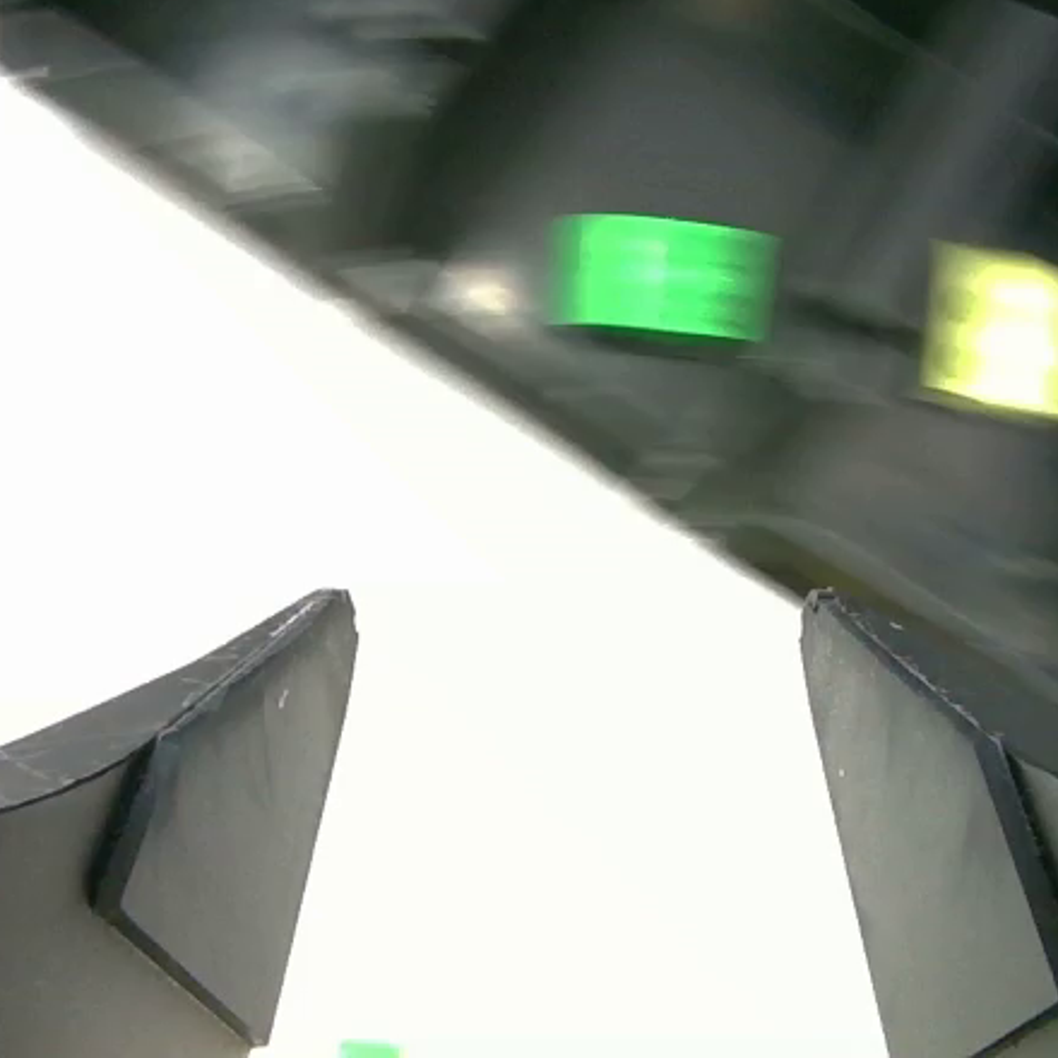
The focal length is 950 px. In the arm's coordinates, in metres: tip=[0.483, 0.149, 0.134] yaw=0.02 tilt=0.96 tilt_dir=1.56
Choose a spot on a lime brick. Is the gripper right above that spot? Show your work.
Lime brick: at (1008, 335)
Where the gripper would land: (561, 594)
Offset right in the image ≈ 0.129 m
Offset up in the image ≈ 0.073 m
Image right, in the arm's axes = (cos(yaw), sin(yaw)) = (cos(0.02), sin(0.02)) = (1.000, 0.020)
Image up, in the arm's axes = (-sin(yaw), cos(yaw)) = (-0.020, 1.000)
Move = offset right · image right + offset up · image up = 0.129 · (1.000, 0.020) + 0.073 · (-0.020, 1.000) = (0.128, 0.076) m
Goal = tip + move = (0.483, 0.149) + (0.128, 0.076) = (0.611, 0.225) m
Length of the move = √(0.128² + 0.076²) = 0.149 m
Lined up (within 0.02 m)? 0.149 ≥ 0.02, so no
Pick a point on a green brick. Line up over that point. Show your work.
Green brick: at (660, 280)
Where the gripper would land: (561, 594)
Offset right in the image ≈ 0.028 m
Offset up in the image ≈ 0.088 m
Image right, in the arm's axes = (cos(yaw), sin(yaw)) = (cos(0.02), sin(0.02)) = (1.000, 0.020)
Image up, in the arm's axes = (-sin(yaw), cos(yaw)) = (-0.020, 1.000)
Move = offset right · image right + offset up · image up = 0.028 · (1.000, 0.020) + 0.088 · (-0.020, 1.000) = (0.026, 0.089) m
Goal = tip + move = (0.483, 0.149) + (0.026, 0.089) = (0.509, 0.238) m
Length of the move = √(0.026² + 0.089²) = 0.093 m
Lined up before moving (within 0.02 m)? 0.093 ≥ 0.02, so no
